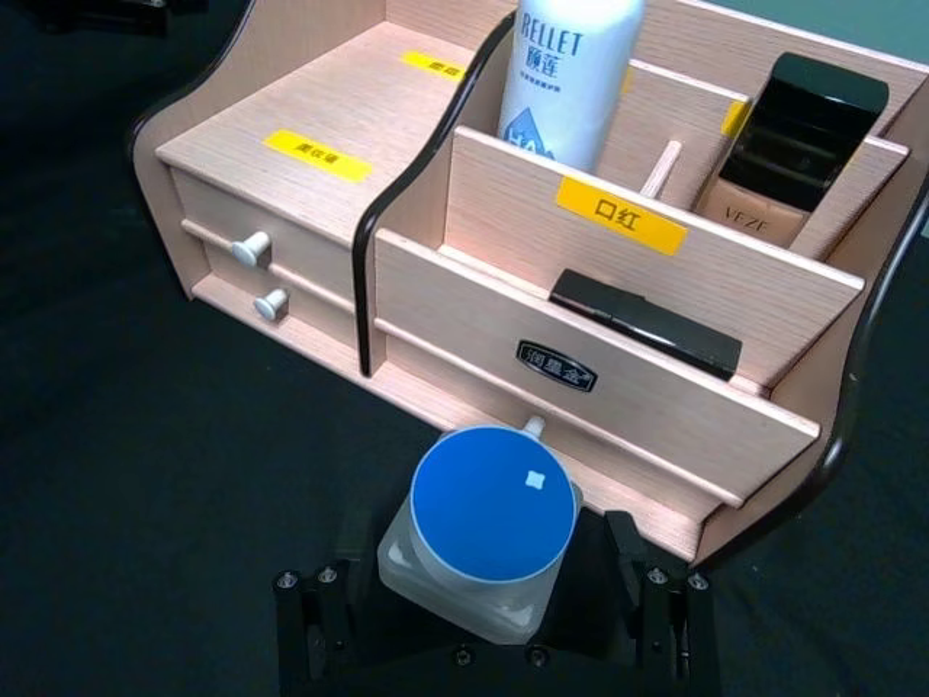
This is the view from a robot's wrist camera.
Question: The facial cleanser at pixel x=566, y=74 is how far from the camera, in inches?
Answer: 7.8in

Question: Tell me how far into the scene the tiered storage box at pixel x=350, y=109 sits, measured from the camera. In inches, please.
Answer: 10.6in

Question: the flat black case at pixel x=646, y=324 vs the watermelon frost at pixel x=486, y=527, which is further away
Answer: the flat black case

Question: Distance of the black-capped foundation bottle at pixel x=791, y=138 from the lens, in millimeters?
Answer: 197mm

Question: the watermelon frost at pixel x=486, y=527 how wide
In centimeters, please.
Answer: 5.1cm

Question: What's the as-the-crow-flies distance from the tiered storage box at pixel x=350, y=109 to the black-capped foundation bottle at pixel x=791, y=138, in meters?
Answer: 0.187m

